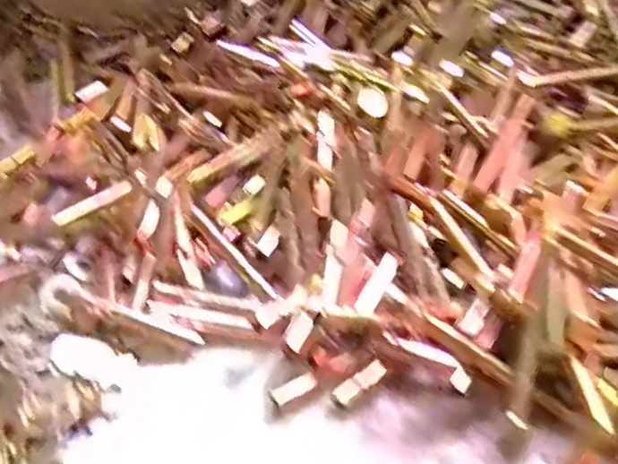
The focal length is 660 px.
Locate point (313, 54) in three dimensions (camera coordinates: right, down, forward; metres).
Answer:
(0.004, -0.149, 0.553)

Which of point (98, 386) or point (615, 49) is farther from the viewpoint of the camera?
point (615, 49)

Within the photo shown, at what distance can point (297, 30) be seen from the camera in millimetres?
567

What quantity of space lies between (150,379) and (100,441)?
4.4cm

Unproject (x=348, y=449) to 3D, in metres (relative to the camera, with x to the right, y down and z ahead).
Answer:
(0.022, 0.118, 0.358)

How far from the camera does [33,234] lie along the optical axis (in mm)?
462

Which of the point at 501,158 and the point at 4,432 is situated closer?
the point at 4,432

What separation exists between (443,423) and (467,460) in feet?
0.08

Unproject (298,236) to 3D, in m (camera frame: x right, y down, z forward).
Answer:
(-0.007, 0.003, 0.444)

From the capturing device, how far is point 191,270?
0.43 meters

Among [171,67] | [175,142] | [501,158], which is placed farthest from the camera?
[171,67]

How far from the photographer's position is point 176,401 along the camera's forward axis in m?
0.38

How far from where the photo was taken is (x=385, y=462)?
351mm

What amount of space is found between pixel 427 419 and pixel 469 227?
140 millimetres

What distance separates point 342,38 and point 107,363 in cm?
35.0

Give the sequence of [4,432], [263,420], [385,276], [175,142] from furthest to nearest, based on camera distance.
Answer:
[175,142] → [385,276] → [263,420] → [4,432]

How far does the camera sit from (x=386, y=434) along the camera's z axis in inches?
14.32

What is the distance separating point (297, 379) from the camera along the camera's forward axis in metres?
0.38

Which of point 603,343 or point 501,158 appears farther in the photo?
point 501,158

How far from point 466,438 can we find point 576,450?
5.6 centimetres

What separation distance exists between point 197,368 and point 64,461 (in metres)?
0.09

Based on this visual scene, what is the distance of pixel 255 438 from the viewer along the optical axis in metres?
0.37

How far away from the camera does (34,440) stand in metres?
0.34
